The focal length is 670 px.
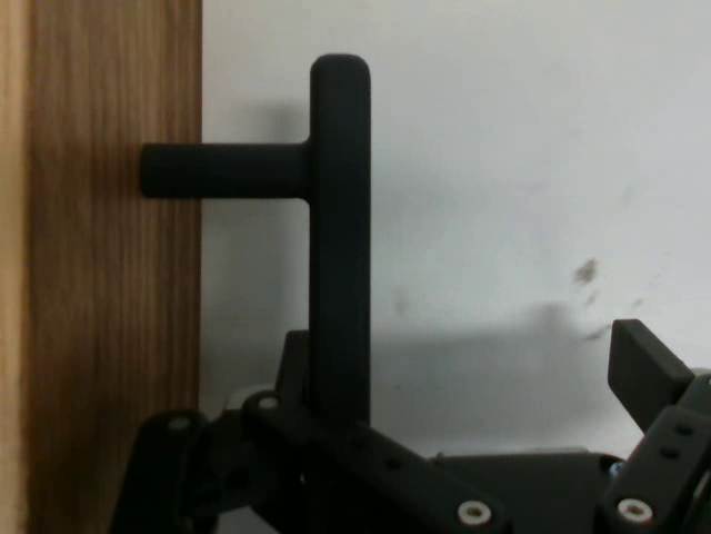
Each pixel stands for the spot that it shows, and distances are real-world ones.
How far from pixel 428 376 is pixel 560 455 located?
0.321 ft

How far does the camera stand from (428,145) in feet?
0.718

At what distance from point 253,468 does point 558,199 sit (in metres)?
0.136

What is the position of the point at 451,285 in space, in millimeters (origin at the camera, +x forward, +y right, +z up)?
(216, 31, -6)

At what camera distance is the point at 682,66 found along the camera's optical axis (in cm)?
21.5

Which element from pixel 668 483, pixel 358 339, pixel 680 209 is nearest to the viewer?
pixel 668 483

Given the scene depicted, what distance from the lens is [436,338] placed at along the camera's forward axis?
0.216 m

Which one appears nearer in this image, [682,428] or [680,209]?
[682,428]

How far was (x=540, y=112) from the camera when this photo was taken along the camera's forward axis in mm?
217

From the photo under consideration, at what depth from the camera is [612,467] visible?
114 millimetres

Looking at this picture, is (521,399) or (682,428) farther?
(521,399)

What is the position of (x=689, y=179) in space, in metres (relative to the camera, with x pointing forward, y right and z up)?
(0.213, 0.105, 0.027)

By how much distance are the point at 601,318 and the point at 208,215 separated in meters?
0.131

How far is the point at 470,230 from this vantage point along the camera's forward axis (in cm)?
21.7

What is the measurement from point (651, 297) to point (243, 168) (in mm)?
136

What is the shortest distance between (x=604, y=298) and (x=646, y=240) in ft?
0.073

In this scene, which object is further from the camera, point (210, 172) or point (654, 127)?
point (654, 127)

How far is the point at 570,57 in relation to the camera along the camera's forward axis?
0.218 metres

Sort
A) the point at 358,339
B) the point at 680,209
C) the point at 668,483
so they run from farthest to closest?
the point at 680,209 → the point at 358,339 → the point at 668,483

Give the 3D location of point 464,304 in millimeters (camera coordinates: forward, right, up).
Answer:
(216, 35, -12)

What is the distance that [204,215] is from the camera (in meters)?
0.223

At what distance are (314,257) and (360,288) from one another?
0.012 metres

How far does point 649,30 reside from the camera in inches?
8.52
